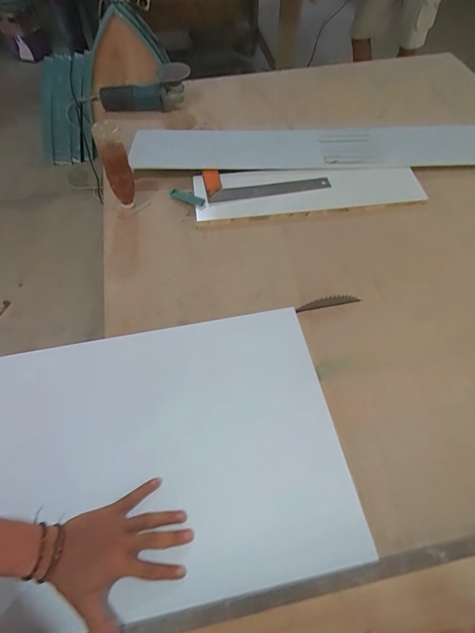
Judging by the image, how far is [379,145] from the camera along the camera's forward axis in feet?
3.02

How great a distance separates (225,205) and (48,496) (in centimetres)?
68.8

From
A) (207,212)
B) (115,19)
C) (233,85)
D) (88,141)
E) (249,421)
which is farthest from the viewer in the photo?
(88,141)

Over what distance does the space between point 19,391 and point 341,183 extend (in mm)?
836

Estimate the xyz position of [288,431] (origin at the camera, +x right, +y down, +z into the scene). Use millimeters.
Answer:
(82, 188, 579)

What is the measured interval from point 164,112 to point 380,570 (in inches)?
50.59

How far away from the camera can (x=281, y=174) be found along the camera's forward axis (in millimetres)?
897

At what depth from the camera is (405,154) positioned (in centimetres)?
91.3

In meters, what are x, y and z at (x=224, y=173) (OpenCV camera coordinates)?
(-0.032, -0.364, 0.902)

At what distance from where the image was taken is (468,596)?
0.46m

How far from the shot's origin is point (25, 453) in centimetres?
61.6

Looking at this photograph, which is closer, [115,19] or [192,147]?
[192,147]

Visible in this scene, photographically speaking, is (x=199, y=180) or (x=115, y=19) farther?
(x=115, y=19)

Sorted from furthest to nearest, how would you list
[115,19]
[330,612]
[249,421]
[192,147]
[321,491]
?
1. [115,19]
2. [192,147]
3. [249,421]
4. [321,491]
5. [330,612]

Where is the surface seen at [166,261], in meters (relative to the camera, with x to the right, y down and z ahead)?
(-0.162, -0.125, 0.808)

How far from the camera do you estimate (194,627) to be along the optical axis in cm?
43.3

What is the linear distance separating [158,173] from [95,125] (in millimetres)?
233

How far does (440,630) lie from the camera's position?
0.44 metres

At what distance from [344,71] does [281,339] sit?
1125 millimetres

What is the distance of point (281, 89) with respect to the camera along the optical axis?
1.23 meters

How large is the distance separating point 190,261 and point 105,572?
565 millimetres

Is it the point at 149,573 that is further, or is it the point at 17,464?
the point at 17,464

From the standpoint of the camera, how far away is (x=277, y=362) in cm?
62.5
